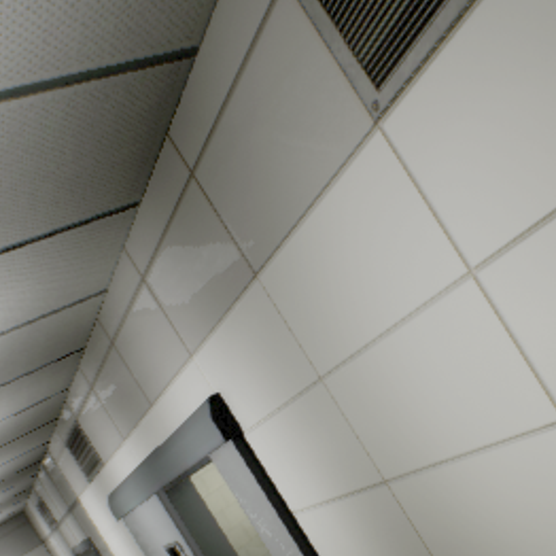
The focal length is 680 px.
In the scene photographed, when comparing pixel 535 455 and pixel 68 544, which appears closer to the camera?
pixel 535 455

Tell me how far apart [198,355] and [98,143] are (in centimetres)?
129

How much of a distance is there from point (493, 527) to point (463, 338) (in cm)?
73

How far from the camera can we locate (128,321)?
4.21 m

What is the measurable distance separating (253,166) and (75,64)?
0.67 meters

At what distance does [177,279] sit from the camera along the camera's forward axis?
3.45 m

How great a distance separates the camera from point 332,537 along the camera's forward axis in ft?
10.5

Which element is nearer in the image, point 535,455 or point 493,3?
point 493,3

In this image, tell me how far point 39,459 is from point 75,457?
152 cm

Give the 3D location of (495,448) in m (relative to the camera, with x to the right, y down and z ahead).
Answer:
(0.70, 0.56, 2.09)

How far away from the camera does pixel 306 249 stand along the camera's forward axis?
2.51m

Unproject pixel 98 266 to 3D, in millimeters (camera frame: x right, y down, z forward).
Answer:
(-953, -27, 3798)

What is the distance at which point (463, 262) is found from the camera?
6.38ft

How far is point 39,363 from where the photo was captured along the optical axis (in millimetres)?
4745

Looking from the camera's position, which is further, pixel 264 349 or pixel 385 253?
pixel 264 349

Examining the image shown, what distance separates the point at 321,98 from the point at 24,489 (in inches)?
361

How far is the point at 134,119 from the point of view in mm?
2723

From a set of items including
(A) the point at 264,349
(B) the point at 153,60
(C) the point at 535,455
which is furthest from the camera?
(A) the point at 264,349

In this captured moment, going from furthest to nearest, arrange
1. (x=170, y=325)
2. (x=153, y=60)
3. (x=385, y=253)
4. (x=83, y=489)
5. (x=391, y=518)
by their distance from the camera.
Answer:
(x=83, y=489)
(x=170, y=325)
(x=391, y=518)
(x=153, y=60)
(x=385, y=253)

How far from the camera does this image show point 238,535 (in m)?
7.74

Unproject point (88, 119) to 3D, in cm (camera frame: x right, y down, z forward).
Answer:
(-65, -52, 255)

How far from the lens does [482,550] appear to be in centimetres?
232

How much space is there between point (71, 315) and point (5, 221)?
58.5 inches
